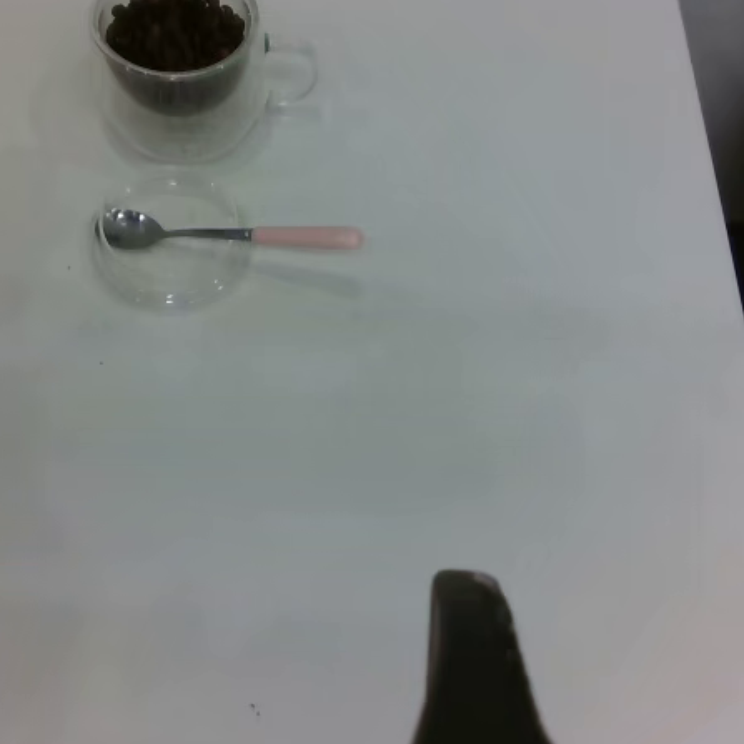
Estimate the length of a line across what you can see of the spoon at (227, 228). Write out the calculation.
Physical size ≈ 14.0 cm
Edge pixels: (97, 228), (357, 228)
Size in pixels = 357 - 97 = 260 px
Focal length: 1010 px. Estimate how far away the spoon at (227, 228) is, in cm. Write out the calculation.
Distance from the camera = focal length × physical size / size in pixels = 1010 × 14.0 / 260 = 54.4 cm
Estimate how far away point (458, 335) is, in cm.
52.4
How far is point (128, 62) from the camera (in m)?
0.530
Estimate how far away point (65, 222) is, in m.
0.550
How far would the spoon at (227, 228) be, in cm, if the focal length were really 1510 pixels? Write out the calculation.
Distance from the camera = focal length × physical size / size in pixels = 1510 × 14.0 / 260 = 81.3 cm
